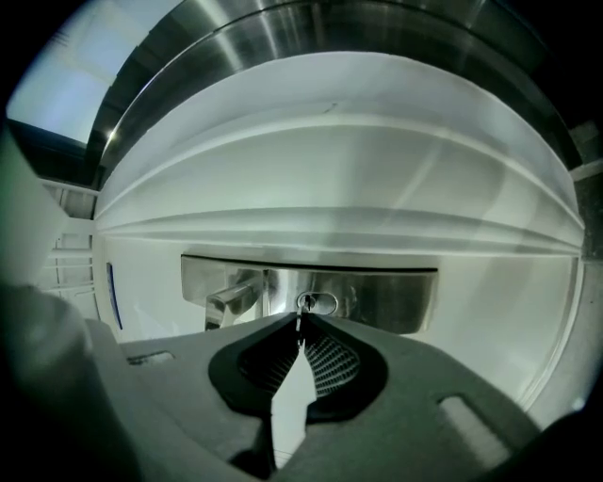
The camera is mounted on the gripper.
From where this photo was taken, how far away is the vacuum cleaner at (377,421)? Not in the image
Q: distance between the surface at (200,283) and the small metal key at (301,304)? 5.4 in
